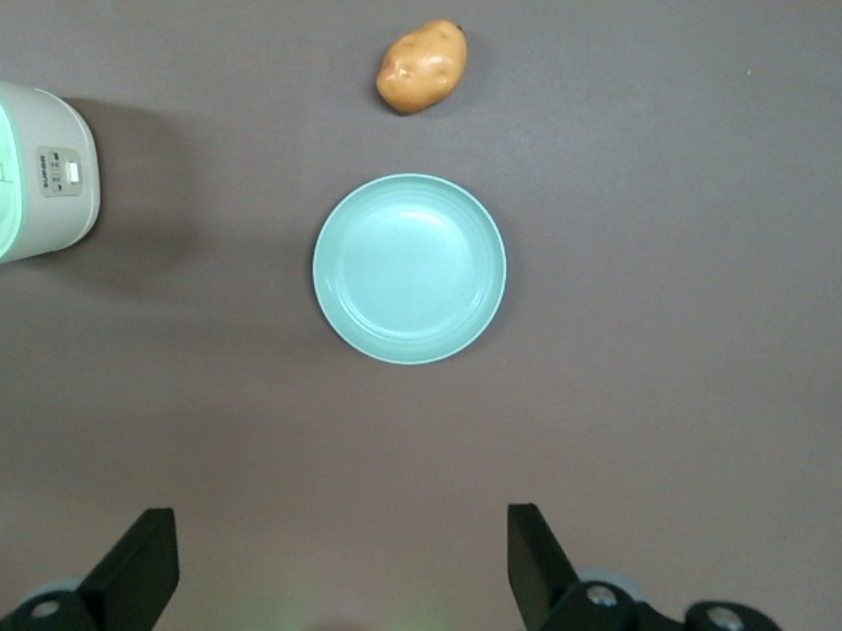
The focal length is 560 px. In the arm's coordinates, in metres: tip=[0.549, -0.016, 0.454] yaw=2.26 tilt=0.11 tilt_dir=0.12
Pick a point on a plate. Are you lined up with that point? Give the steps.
Plate: at (410, 255)
Going straight down, the gripper lands at: (400, 265)
Offset right in the picture ≈ 0.010 m
Offset up in the picture ≈ 0.011 m
Picture right, in the arm's axes = (cos(yaw), sin(yaw)) = (cos(2.26), sin(2.26)) = (-0.636, 0.772)
Picture up, in the arm's axes = (-sin(yaw), cos(yaw)) = (-0.772, -0.636)
Move = offset right × picture right + offset up × picture up = 0.010 × (-0.636, 0.772) + 0.011 × (-0.772, -0.636) = (-0.015, 0.001) m
New position = tip + move = (0.549, -0.016) + (-0.015, 0.001) = (0.534, -0.015) m
Length of the move = √((-0.015)² + 0.001²) = 0.015 m
Lined up (within 0.02 m)? 0.015 < 0.02, so yes
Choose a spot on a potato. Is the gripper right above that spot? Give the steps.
Potato: at (423, 66)
Going straight down, the gripper lands at: (400, 265)
Offset right in the picture ≈ 0.026 m
Offset up in the picture ≈ 0.187 m
Picture right, in the arm's axes = (cos(yaw), sin(yaw)) = (cos(2.26), sin(2.26)) = (-0.636, 0.772)
Picture up, in the arm's axes = (-sin(yaw), cos(yaw)) = (-0.772, -0.636)
Move = offset right × picture right + offset up × picture up = 0.026 × (-0.636, 0.772) + 0.187 × (-0.772, -0.636) = (-0.161, -0.099) m
New position = tip + move = (0.549, -0.016) + (-0.161, -0.099) = (0.388, -0.115) m
Length of the move = √((-0.161)² + (-0.099)²) = 0.189 m
Lined up (within 0.02 m)? 0.189 ≥ 0.02, so no
